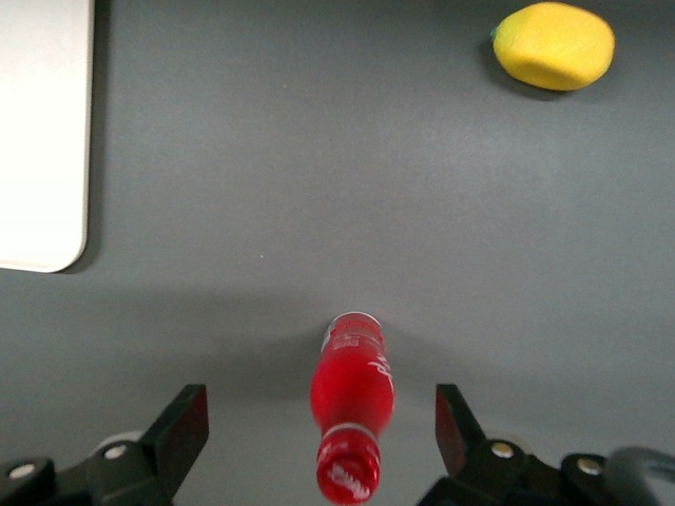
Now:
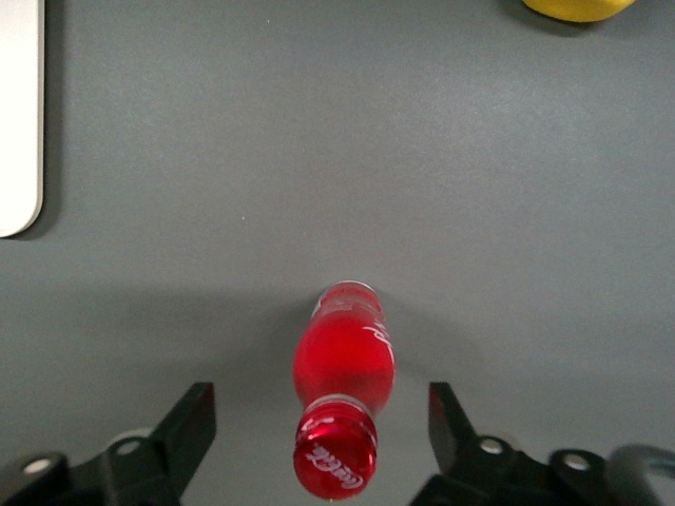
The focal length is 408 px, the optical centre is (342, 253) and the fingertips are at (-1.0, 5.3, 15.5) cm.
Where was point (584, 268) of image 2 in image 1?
[563, 300]
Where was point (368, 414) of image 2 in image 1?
[373, 439]
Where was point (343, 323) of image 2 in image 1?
[351, 358]
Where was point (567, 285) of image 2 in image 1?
[548, 315]
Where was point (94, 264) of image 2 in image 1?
[130, 294]
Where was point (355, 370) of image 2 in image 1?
[363, 400]
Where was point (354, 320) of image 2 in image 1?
[361, 356]
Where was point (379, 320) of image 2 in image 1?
[381, 354]
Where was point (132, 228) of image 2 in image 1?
[163, 263]
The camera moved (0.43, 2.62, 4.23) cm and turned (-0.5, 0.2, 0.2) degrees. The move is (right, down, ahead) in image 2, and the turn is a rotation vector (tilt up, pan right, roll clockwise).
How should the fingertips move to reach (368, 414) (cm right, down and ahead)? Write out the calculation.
Same point in image 1: (373, 439)
Lens distortion: small
With the camera's turn undone = (373, 439) rotated by (0.5, -0.2, -0.2) degrees = (372, 435)
Parallax in y = 435 − 414 = 21 px
Pixels from centre = 435 − 253 = 182 px
Depth = (focal length × move down − pixels from centre × move ahead) / parallax = (408 × 2.62 − 182 × 4.23) / 21 = (1068.96 − 769.86) / 21 = 299.1 / 21 = 14.2 cm
Right of the camera = (x − centre x) × depth / focal length = (368 − 342) × 14.2 / 408 = 0.9 cm
Down from the camera = (y − centre y) × depth / focal length = (414 − 253) × 14.2 / 408 = 5.6 cm
From the fingertips = (right, down, depth) − fingertips = (0.9, 5.6, 14.2) − (-1.0, 5.3, 15.5) = (1.9, 0.3, -1.3) cm
Between the fingers? yes
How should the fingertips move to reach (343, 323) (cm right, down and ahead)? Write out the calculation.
Same point in image 1: (351, 358)
Lens distortion: small
With the camera's turn undone = (351, 358) rotated by (0.5, -0.2, -0.2) degrees = (350, 354)
Parallax in y = 354 − 323 = 31 px
Pixels from centre = 354 − 253 = 101 px
Depth = (focal length × move down − pixels from centre × move ahead) / parallax = (408 × 2.62 − 101 × 4.23) / 31 = (1068.96 − 427.23) / 31 = 641.73 / 31 = 20.7 cm
Right of the camera = (x − centre x) × depth / focal length = (343 − 342) × 20.7 / 408 = 0.1 cm
Down from the camera = (y − centre y) × depth / focal length = (323 − 253) × 20.7 / 408 = 3.6 cm
From the fingertips = (right, down, depth) − fingertips = (0.1, 3.6, 20.7) − (-1.0, 5.3, 15.5) = (1.1, -1.7, 5.2) cm
Between the fingers? no
